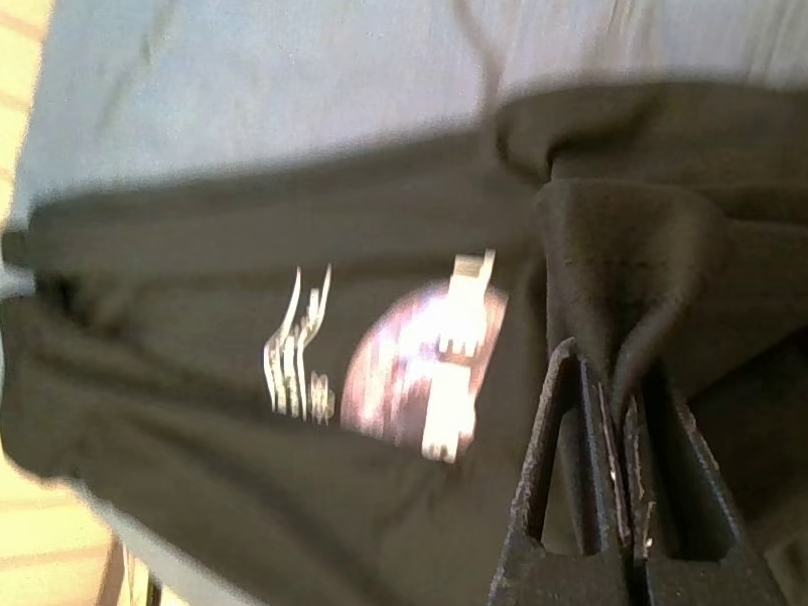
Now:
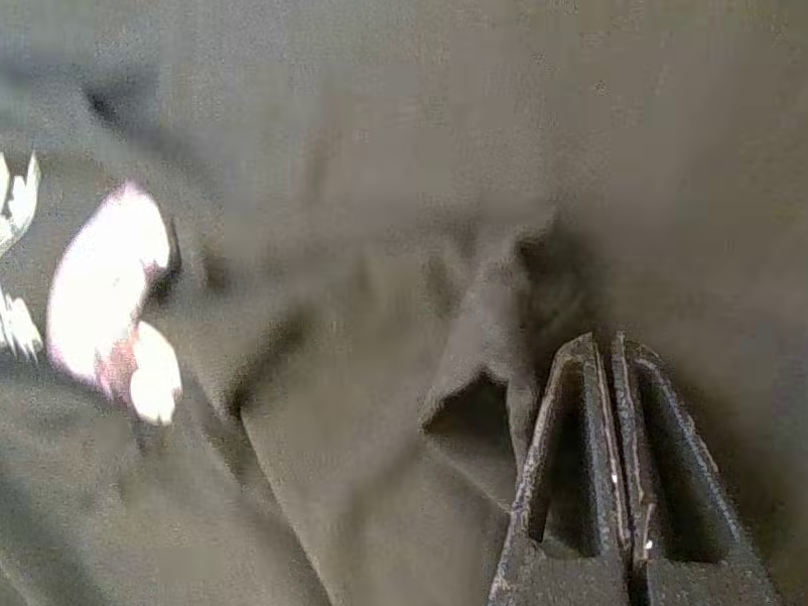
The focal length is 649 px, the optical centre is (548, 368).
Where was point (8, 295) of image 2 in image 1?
[318, 381]
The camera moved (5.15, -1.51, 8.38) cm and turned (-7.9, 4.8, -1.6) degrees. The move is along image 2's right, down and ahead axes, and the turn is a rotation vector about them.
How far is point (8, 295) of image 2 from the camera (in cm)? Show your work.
Match in image 1: (318, 381)
Lens distortion: small
Without the rotation = (318, 381) rotated by (7.9, -4.8, 1.6) degrees = (254, 282)
Shift in x = 254 - 8 = 246 px
Pixels from centre = 254 - 548 = -294 px
Depth = (focal length * move right - pixels from centre * move ahead) / shift = (649 * 5.15 - (-294) * 8.38) / 246 = (3342.35 - (-2463.72)) / 246 = 5806.07 / 246 = 23.6 cm
